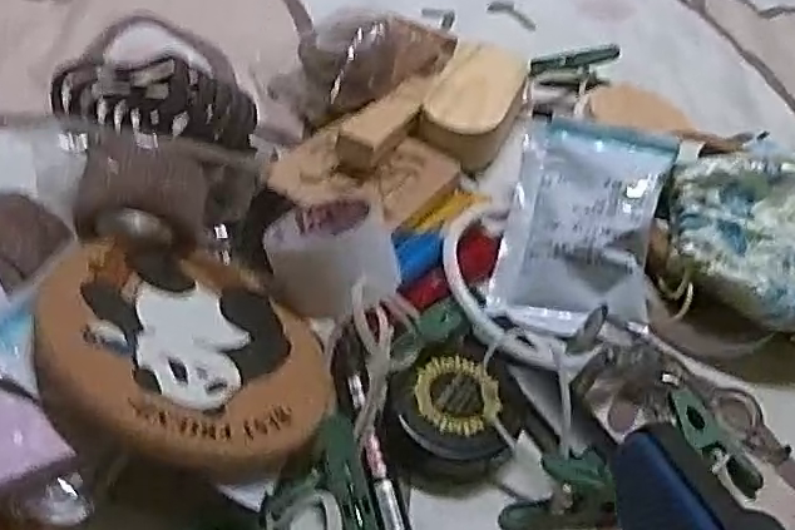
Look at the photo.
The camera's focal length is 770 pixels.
The actual distance between the wooden block seen at (380, 124) and the panda cork coaster seen at (171, 350) is close to 15.3 cm.
To fit around the panda cork coaster seen at (171, 350), the fingers should spread 9.4 cm.
